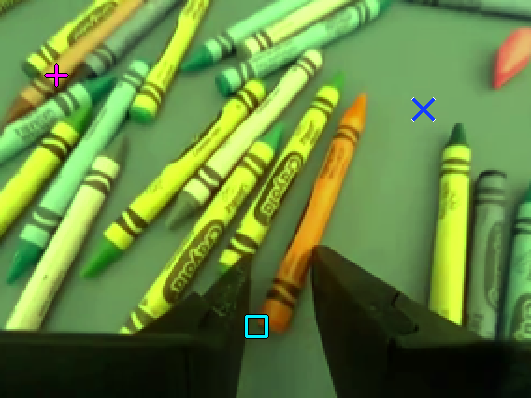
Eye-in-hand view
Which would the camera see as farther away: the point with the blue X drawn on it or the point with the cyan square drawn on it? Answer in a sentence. Measured from the camera, the farther of the point with the blue X drawn on it and the point with the cyan square drawn on it is the point with the blue X drawn on it.
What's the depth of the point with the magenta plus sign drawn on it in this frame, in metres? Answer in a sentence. The camera's distance to the point with the magenta plus sign drawn on it comes out to 0.130 metres.
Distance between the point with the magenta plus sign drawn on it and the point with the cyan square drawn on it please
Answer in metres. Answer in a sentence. The distance from the point with the magenta plus sign drawn on it to the point with the cyan square drawn on it is 0.117 metres.
